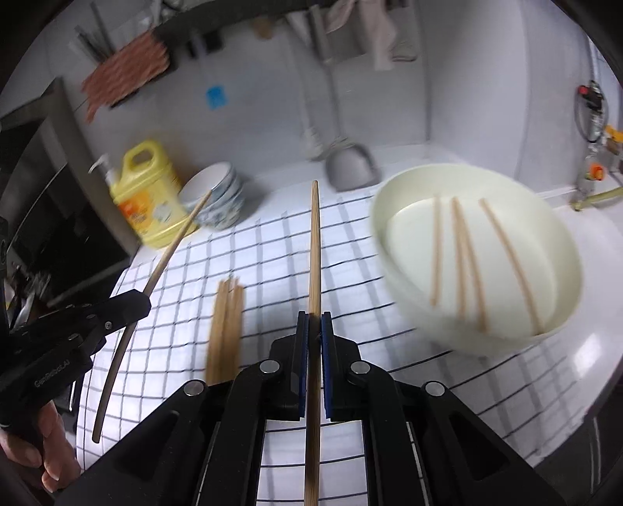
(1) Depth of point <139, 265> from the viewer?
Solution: About 16.2 in
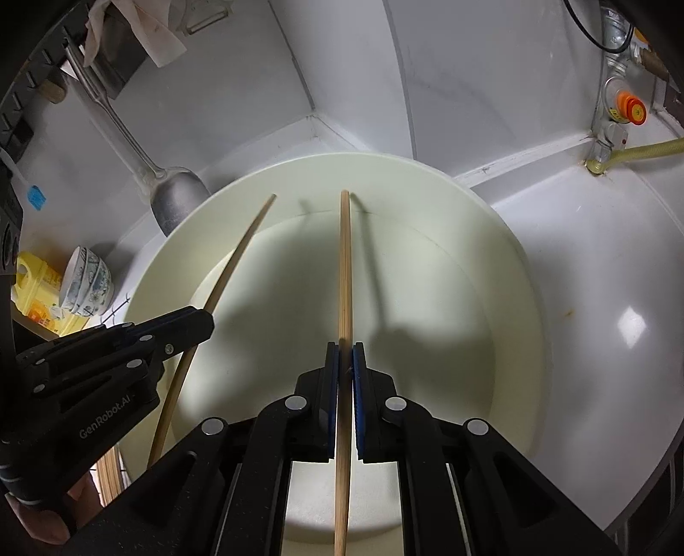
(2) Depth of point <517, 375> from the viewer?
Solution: About 4.1 in
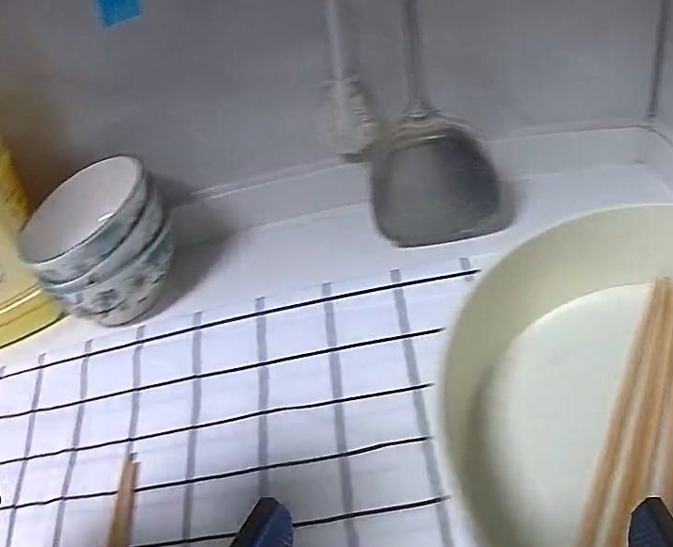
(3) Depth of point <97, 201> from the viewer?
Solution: About 17.2 in
